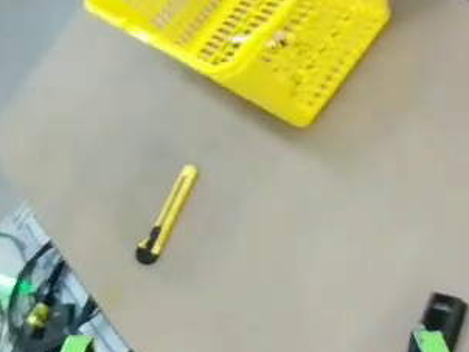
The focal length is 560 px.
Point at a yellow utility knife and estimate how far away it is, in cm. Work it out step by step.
Pixel: (151, 245)
Edges: (141, 263), (196, 168)
Apparent size = √((196 − 141)² + (263 − 168)²) = 110 px
True size ≈ 14.5 cm
Depth = focal length × true size ÷ apparent size = 560 × 14.5 ÷ 110 = 73.8 cm
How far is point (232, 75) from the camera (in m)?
0.52
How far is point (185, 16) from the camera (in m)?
0.82
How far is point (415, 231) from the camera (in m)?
0.56
